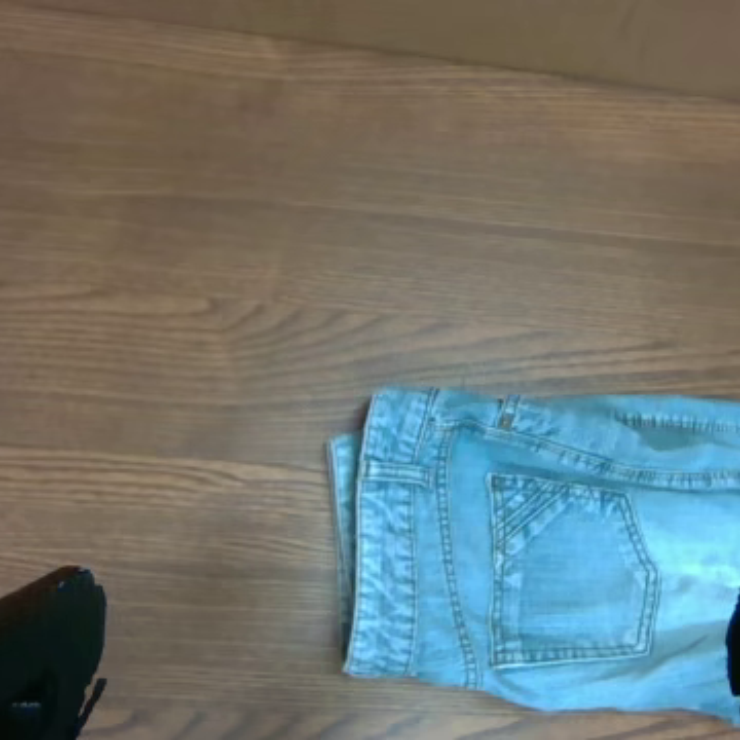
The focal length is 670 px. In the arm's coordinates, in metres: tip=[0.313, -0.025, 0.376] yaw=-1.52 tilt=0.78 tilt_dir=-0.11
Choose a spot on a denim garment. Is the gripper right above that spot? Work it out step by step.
Denim garment: at (564, 525)
Going straight down, the gripper lands at: (328, 591)
Error right in the picture ~ 0.165 m
Error up in the picture ~ 0.047 m
Picture right, in the arm's axes = (cos(yaw), sin(yaw)) = (cos(-1.52), sin(-1.52)) = (0.051, -0.999)
Picture up, in the arm's axes = (-sin(yaw), cos(yaw)) = (0.999, 0.051)
Move = error right * picture right + error up * picture up = 0.165 * (0.051, -0.999) + 0.047 * (0.999, 0.051) = (0.055, -0.162) m
Goal = tip + move = (0.313, -0.025) + (0.055, -0.162) = (0.368, -0.187) m
Length of the move = sqrt(0.055**2 + (-0.162)**2) = 0.171 m
Lined up (within 0.02 m)? 0.171 >= 0.02, so no
